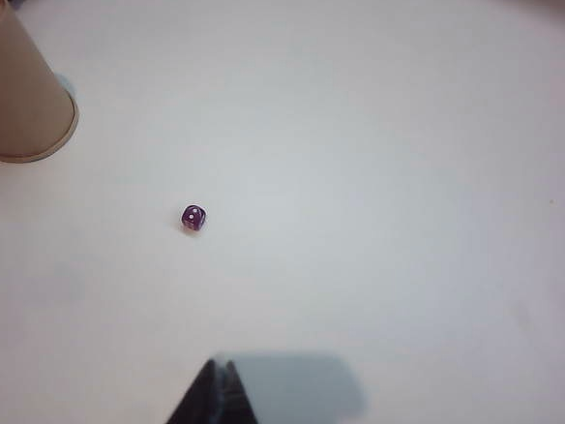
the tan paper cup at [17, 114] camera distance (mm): 277
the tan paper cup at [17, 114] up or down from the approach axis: down
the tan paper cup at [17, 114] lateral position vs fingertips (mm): left by 148
